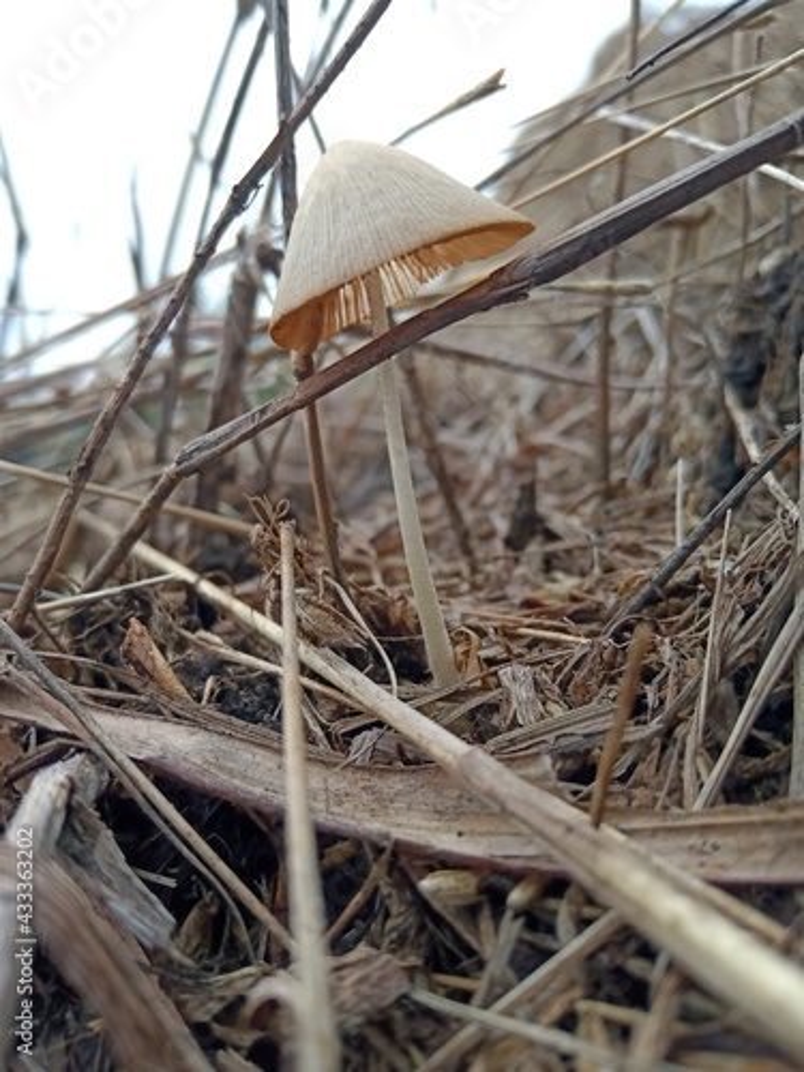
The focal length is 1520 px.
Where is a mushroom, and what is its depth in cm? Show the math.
Location: (374, 271)
Opposite edges: (365, 142), (438, 682)
Apparent size = √((438 - 365)² + (682 - 142)²) = 545 px
Physical size ≈ 6.1 cm
Distance from the camera = focal length · physical size / apparent size = 1520 · 6.1 / 545 = 17.0 cm
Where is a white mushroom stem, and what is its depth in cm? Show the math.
Location: (408, 507)
Opposite edges: (369, 275), (442, 687)
Apparent size = √((442 - 369)² + (687 - 275)²) = 418 px
Physical size ≈ 5.2 cm
Distance from the camera = focal length · physical size / apparent size = 1520 · 5.2 / 418 = 18.9 cm
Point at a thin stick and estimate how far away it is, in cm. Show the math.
Location: (620, 719)
Opposite edges: (592, 824), (646, 622)
Apparent size = √((646 - 592)² + (824 - 622)²) = 209 px
Physical size ≈ 2.0 cm
Distance from the camera = focal length · physical size / apparent size = 1520 · 2.0 / 209 = 14.5 cm
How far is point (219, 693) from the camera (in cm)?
19.8
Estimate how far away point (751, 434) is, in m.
0.240
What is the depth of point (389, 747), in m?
0.177
